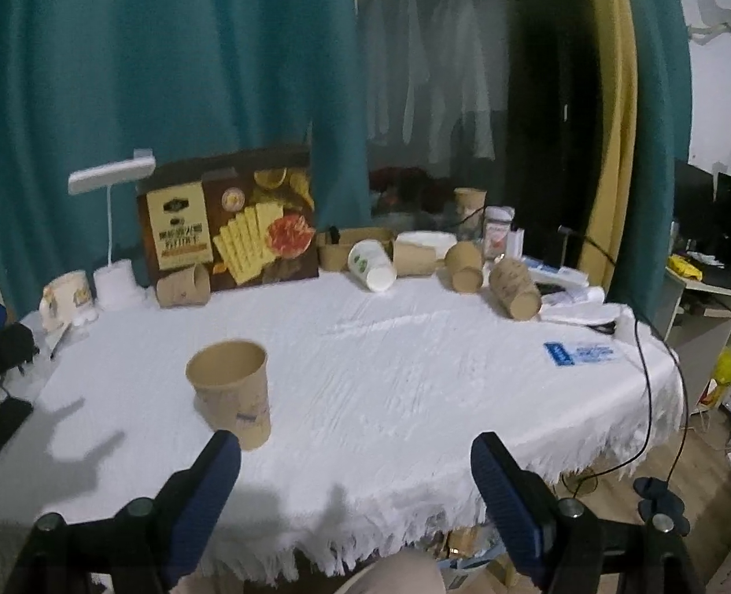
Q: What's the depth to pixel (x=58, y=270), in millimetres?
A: 615mm
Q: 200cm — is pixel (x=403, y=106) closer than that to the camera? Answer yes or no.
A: Yes
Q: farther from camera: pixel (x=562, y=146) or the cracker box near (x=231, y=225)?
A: Pixel (x=562, y=146)
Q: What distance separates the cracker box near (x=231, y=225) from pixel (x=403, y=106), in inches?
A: 31.9in
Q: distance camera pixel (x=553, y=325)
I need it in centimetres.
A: 48.7cm
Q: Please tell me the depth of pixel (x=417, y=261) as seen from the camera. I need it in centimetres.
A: 64.4cm
